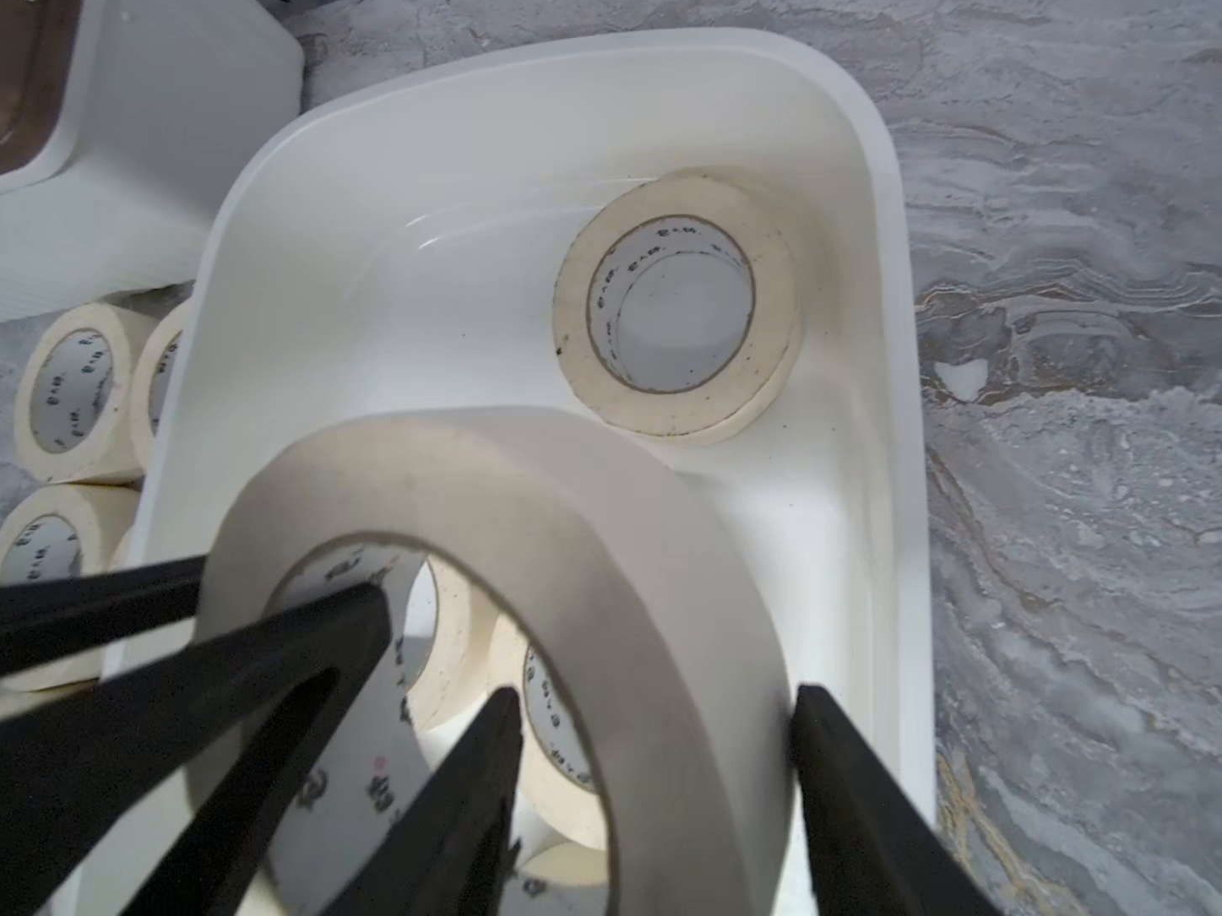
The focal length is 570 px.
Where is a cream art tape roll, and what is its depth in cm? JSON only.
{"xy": [674, 295], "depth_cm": 30.7}
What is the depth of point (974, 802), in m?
0.225
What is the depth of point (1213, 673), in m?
0.211
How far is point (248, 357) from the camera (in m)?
0.303
